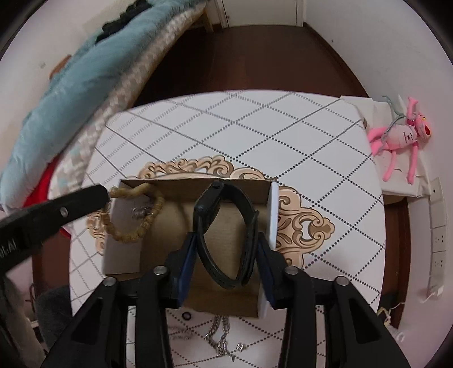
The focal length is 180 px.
required jaw opening for the black smartwatch near (206, 209)	0.040 meters
the black smartwatch near (206, 209)-the cardboard box near (124, 261) closer to camera	the black smartwatch
